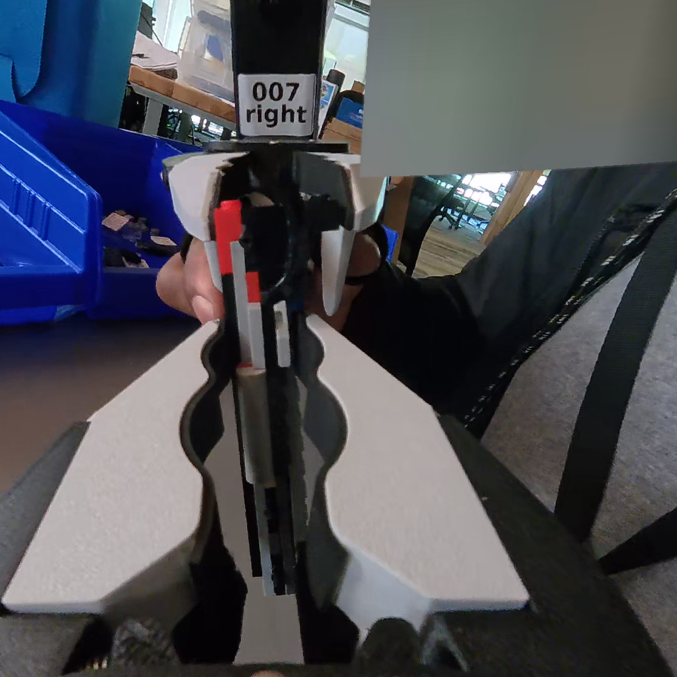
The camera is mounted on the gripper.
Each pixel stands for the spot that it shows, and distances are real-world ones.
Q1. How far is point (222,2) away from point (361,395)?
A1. Approximately 177.1 centimetres

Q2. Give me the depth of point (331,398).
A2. Approximately 10.1 centimetres

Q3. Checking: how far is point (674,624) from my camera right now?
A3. Approximately 19.2 centimetres

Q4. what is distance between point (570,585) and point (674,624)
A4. Approximately 16.9 centimetres

